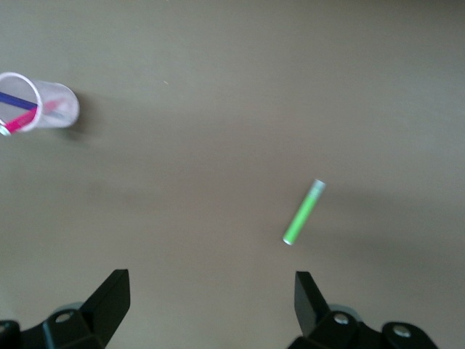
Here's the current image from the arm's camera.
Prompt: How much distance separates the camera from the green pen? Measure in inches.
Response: 20.0

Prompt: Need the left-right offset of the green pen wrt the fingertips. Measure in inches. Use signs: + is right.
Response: +6.0

